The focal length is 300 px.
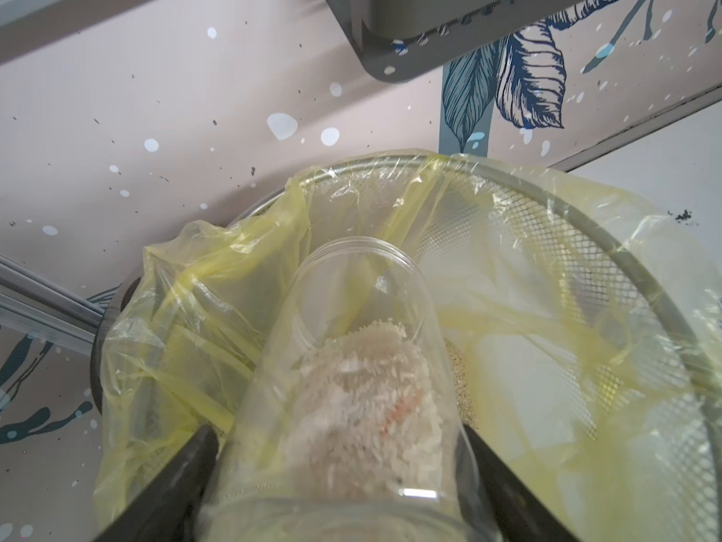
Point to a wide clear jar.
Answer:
(323,281)

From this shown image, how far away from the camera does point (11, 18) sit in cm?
16.2

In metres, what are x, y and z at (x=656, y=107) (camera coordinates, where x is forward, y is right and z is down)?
(0.585, 0.521, -0.273)

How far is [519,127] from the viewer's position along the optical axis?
1.605 ft

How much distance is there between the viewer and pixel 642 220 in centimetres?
15.5

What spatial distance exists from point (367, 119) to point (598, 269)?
0.971 feet

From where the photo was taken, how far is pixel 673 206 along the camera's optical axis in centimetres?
48.4

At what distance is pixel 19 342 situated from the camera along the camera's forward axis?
315 mm

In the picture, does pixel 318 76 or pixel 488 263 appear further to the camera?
pixel 318 76

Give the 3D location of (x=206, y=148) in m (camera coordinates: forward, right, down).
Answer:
(0.313, -0.167, -0.124)

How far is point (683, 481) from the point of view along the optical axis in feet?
0.402

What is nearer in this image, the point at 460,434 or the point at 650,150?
the point at 460,434

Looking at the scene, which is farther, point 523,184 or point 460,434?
point 523,184

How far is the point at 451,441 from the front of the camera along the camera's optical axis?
0.273 feet

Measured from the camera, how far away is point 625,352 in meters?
0.153

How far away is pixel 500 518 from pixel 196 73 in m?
0.344

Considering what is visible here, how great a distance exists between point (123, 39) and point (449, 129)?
1.252ft

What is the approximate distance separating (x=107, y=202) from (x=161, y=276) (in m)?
0.220
